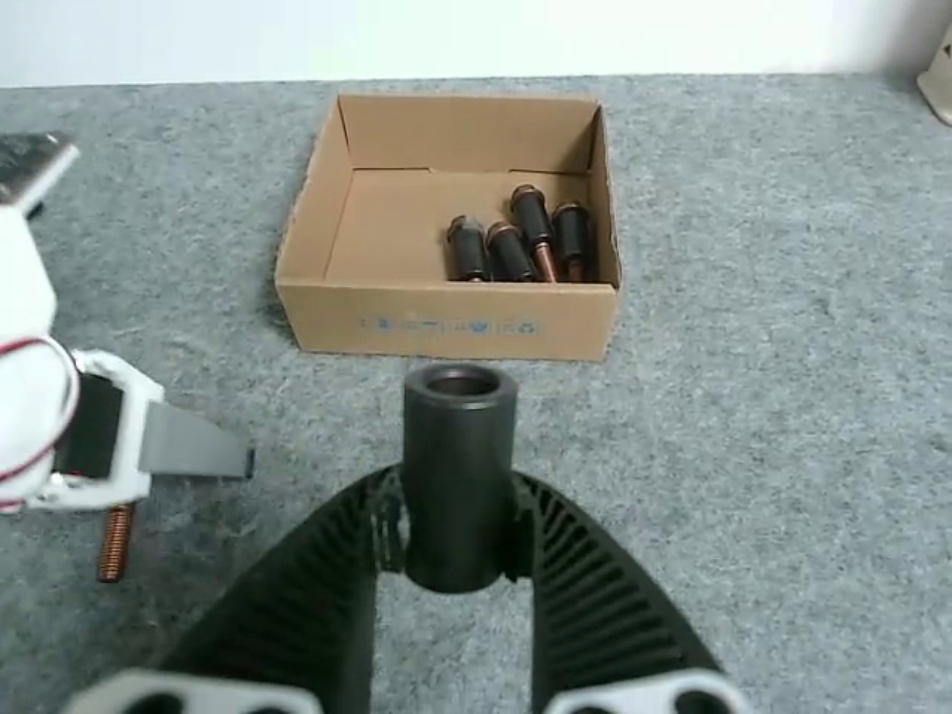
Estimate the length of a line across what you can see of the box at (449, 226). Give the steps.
Physical size ≈ 15.7 cm
Edge pixels: (287, 222), (616, 231)
Size in the image = √((616 - 287)² + (231 - 222)²) = 329 px
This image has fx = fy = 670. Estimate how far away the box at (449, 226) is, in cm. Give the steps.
Depth = focal length · physical size / size in the image = 670 · 15.7 / 329 = 32.0 cm
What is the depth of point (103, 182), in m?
0.419
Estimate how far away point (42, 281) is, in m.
0.208
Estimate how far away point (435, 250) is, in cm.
37.7
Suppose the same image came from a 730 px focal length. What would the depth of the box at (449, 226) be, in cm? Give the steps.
Depth = focal length · physical size / size in the image = 730 · 15.7 / 329 = 34.8 cm
